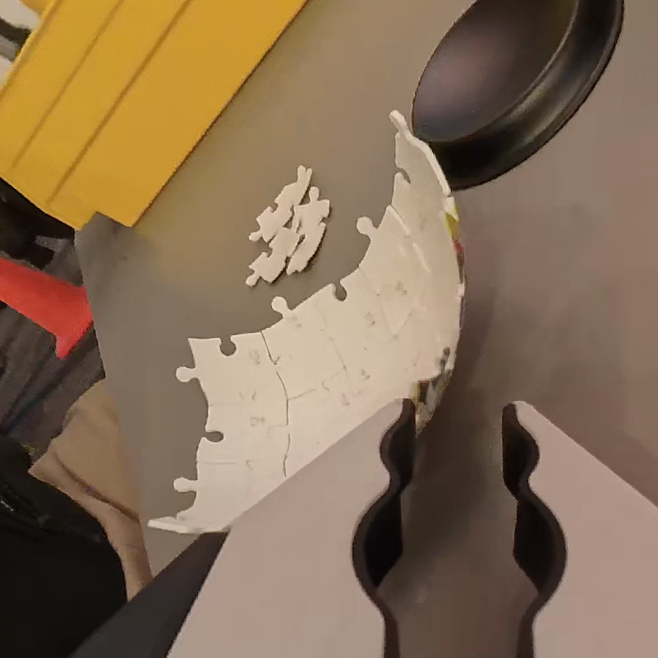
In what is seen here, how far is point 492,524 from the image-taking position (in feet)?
0.55

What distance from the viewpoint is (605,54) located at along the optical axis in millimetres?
223

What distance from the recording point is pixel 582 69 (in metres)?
0.23

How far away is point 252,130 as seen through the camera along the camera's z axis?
0.44 metres

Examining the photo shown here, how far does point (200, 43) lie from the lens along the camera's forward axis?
468mm

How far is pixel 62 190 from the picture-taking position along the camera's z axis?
1.666ft

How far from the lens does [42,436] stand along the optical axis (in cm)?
292.9
